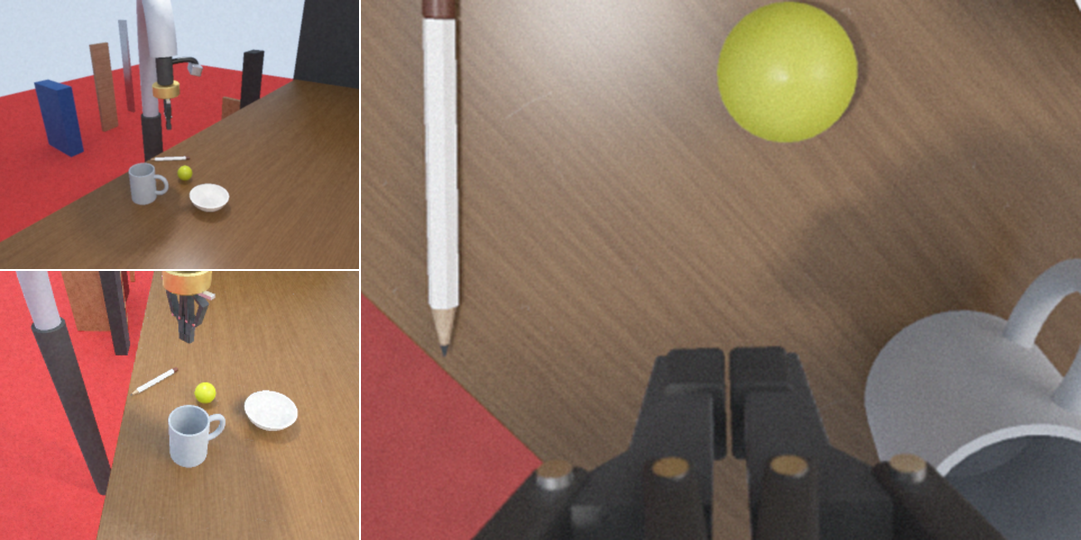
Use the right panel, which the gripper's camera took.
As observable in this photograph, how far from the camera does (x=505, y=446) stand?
131.0cm

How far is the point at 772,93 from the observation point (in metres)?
0.26

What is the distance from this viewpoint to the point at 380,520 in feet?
4.43

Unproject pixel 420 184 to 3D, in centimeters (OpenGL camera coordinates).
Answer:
(-10.5, 3.0, -31.4)

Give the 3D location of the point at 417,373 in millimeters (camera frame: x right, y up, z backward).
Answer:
(-428, -147, -1277)

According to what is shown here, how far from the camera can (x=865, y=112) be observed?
304 mm

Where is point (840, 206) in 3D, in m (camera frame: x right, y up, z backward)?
(0.041, 0.022, -0.314)

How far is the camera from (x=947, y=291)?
0.32 meters

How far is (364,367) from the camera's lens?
1275 mm

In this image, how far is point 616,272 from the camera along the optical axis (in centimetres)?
32.3

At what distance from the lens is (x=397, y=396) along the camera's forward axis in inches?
50.73

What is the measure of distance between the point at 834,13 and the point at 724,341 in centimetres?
12.0

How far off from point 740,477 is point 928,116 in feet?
0.49

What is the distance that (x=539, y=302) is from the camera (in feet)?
1.07
